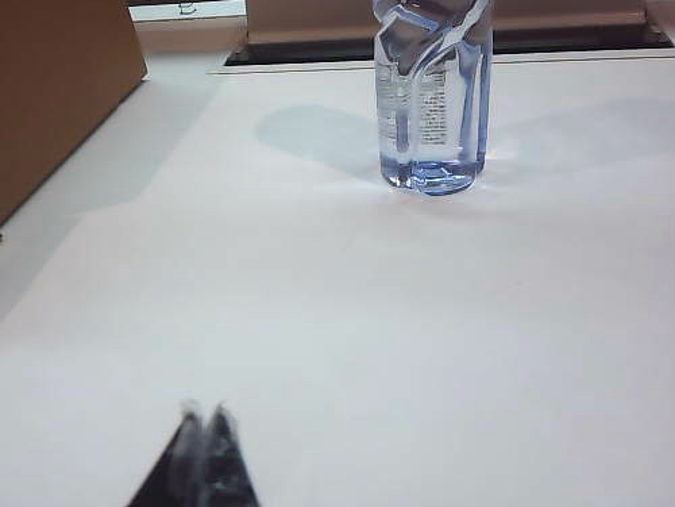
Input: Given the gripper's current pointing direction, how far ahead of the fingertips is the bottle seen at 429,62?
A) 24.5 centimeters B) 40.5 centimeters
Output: A
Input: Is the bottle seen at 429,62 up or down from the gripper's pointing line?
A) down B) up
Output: A
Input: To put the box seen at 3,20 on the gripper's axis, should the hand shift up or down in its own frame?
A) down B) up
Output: A
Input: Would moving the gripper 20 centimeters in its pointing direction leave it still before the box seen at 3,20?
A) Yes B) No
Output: A
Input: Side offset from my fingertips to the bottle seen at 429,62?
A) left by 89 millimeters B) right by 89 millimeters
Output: B
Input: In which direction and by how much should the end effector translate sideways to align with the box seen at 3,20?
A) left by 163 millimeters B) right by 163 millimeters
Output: A
